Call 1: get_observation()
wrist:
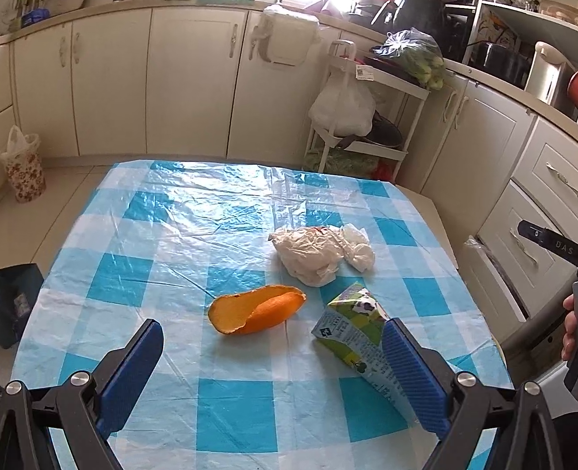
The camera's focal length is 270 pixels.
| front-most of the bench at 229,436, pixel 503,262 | the bench at 229,436 |
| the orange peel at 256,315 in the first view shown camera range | 205 millimeters |
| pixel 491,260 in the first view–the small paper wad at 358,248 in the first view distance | 638 millimeters |
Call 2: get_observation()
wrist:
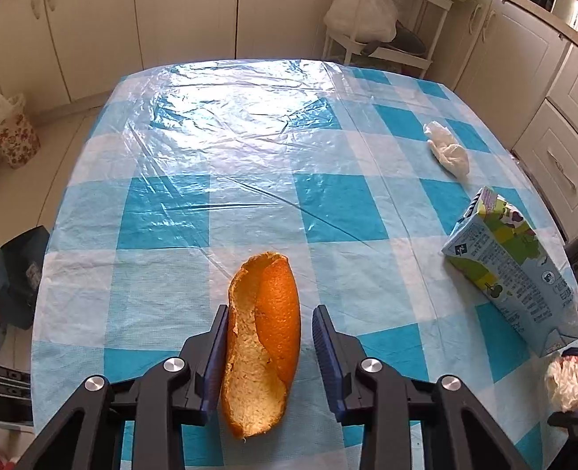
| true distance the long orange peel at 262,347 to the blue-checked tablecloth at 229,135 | 162 millimeters |
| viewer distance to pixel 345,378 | 73 millimeters |
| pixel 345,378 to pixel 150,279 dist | 107 millimeters |
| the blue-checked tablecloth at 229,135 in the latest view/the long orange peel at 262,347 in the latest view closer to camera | the long orange peel |
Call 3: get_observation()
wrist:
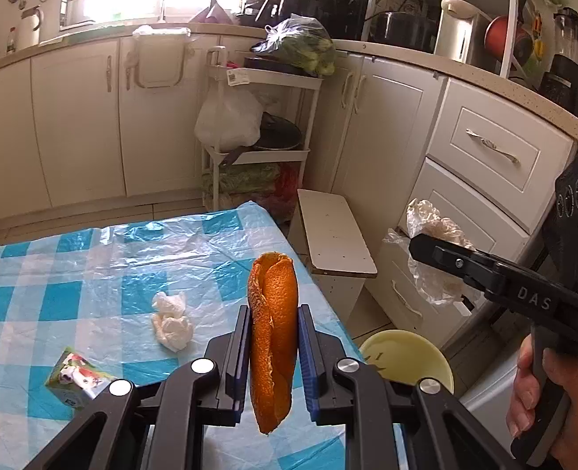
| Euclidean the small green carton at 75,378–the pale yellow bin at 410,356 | 592 millimeters |
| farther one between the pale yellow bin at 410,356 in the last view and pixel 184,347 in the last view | the pale yellow bin at 410,356 in the last view |
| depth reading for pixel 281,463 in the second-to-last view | 90 millimeters |
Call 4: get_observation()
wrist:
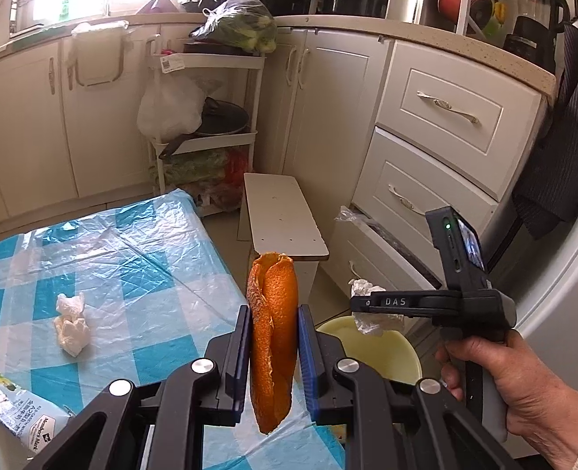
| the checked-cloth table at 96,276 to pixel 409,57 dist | 649 millimeters |
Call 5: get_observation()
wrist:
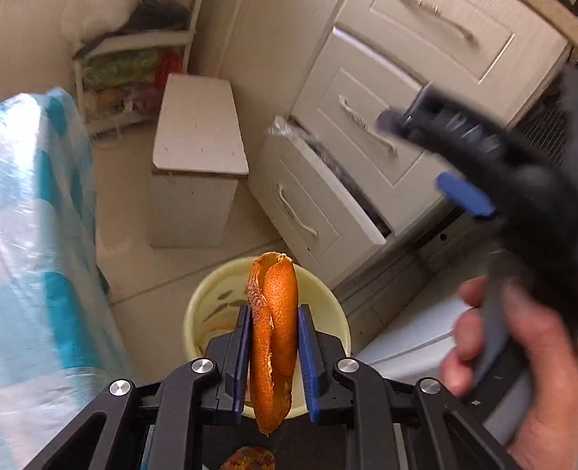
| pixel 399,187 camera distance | 406 millimeters |
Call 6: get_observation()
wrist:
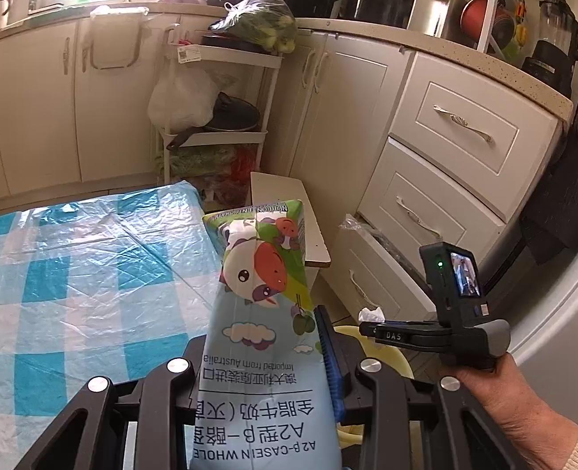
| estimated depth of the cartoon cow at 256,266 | 96 millimeters |
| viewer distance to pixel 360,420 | 65 millimeters |
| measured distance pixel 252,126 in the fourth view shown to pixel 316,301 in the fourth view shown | 633 millimeters |
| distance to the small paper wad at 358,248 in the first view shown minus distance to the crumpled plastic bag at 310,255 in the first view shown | 48 millimeters |
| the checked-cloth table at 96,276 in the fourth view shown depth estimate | 233 millimeters |
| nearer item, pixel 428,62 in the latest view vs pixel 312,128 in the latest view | pixel 428,62 in the latest view |
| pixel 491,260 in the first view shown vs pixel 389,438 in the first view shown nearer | pixel 389,438 in the first view shown |
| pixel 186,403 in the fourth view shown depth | 58 millimeters |
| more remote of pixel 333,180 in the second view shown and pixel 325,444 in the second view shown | pixel 333,180 in the second view shown |
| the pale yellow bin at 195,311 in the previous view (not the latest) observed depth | 301 millimeters |
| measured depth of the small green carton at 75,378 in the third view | 122 millimeters |
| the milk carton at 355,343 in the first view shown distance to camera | 198 millimeters |
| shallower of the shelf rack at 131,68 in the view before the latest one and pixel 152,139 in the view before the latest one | the shelf rack at 131,68 in the view before the latest one |
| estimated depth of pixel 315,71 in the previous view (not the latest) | 451 millimeters |
